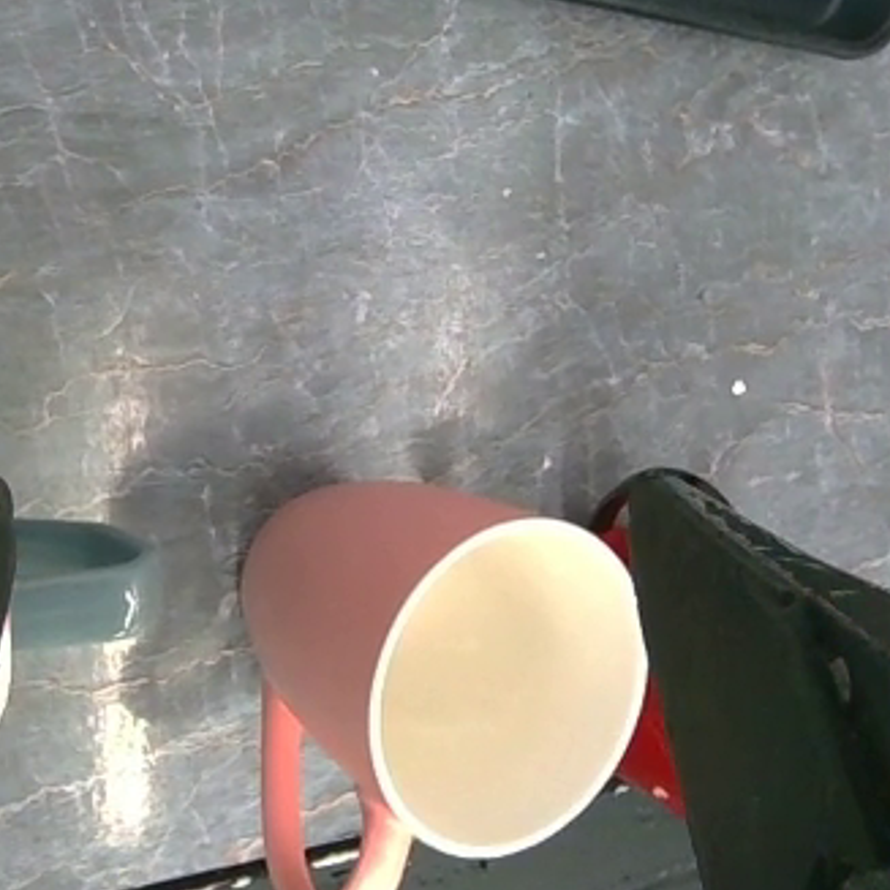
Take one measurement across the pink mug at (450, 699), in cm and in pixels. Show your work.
Real size ≈ 8.9 cm
Edges: (431, 488), (465, 856)
Apparent size = sqrt((465 - 431)^2 + (856 - 488)^2) = 370 px
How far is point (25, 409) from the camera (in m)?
0.295
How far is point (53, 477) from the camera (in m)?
0.300
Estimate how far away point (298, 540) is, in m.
0.301
